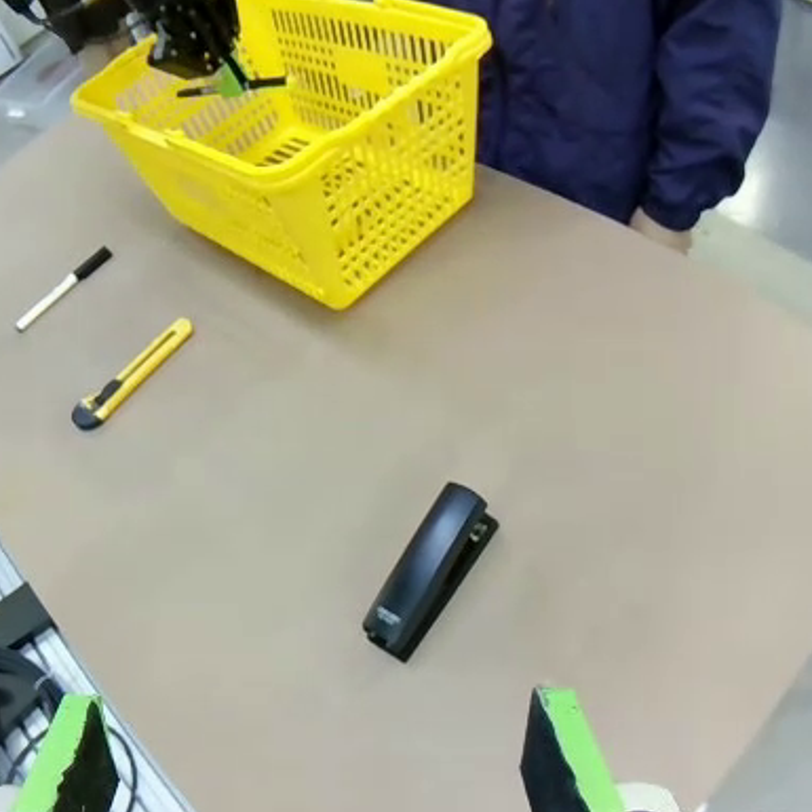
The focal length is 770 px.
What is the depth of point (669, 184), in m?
0.722
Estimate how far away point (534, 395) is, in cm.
57.6
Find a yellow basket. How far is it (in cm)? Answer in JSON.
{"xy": [321, 176], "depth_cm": 52.5}
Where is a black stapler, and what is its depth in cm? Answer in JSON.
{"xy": [458, 526], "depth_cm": 48.2}
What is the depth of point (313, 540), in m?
0.567
